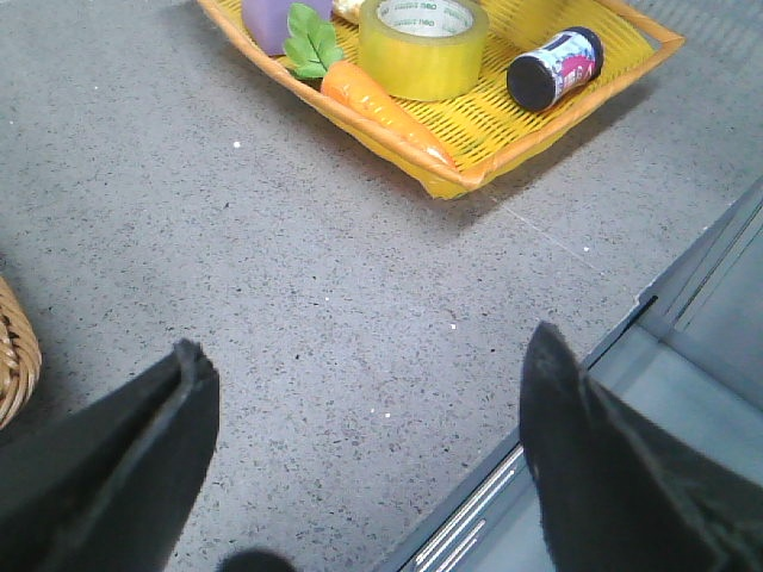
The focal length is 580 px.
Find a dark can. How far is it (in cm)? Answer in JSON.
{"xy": [541, 74], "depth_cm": 46.7}
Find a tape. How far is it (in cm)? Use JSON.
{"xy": [420, 48], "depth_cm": 46.2}
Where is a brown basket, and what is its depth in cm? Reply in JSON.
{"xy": [19, 348], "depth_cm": 25.9}
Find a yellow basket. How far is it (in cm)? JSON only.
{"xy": [489, 134], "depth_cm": 47.5}
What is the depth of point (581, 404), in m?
0.090
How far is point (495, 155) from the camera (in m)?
0.356
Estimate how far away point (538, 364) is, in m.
0.104
